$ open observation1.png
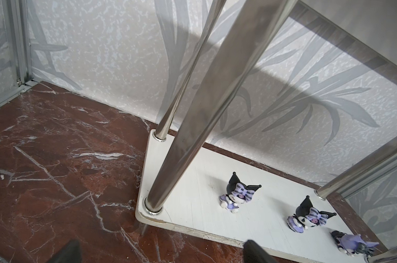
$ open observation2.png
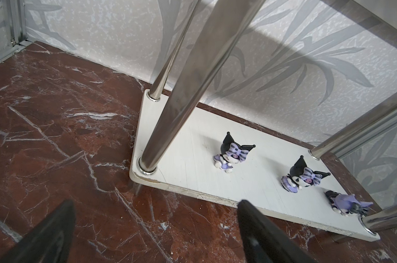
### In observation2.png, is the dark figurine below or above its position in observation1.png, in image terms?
above

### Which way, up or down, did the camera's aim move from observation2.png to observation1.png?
up

